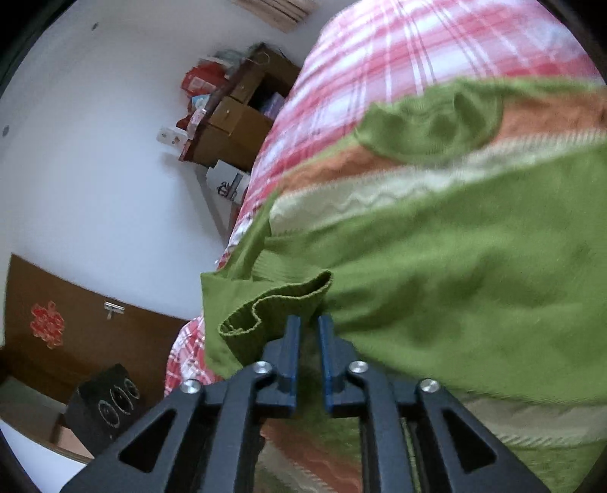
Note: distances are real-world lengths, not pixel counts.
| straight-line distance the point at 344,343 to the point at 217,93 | 1.67 meters |
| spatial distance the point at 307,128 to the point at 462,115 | 0.23 meters |
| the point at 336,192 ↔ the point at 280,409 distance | 0.17 meters |
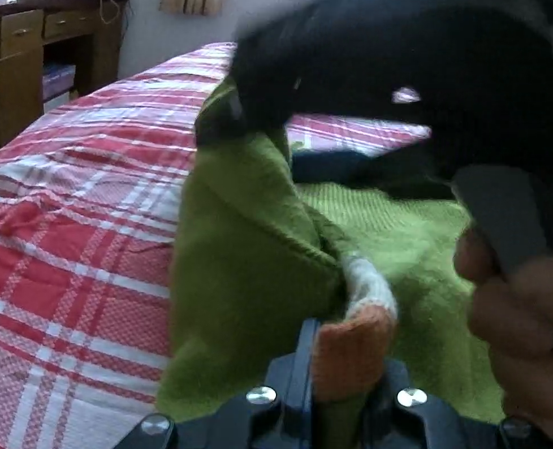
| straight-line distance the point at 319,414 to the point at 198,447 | 0.03 meters |
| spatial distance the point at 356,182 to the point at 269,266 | 0.07 meters |
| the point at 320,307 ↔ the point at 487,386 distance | 0.10 meters |
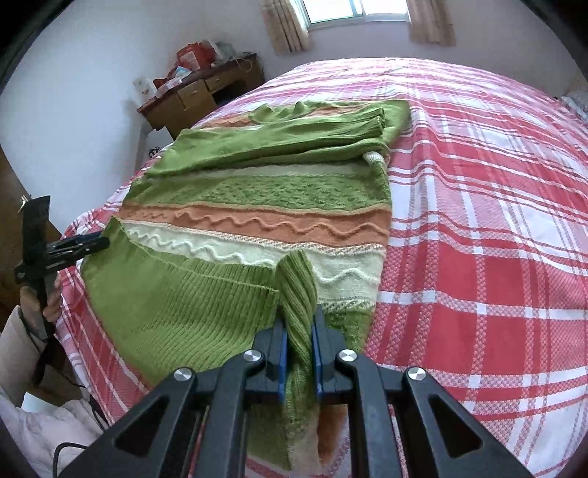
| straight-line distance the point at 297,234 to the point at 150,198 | 0.26 meters |
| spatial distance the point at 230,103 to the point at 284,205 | 0.65 meters |
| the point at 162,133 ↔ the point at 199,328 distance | 1.93 meters |
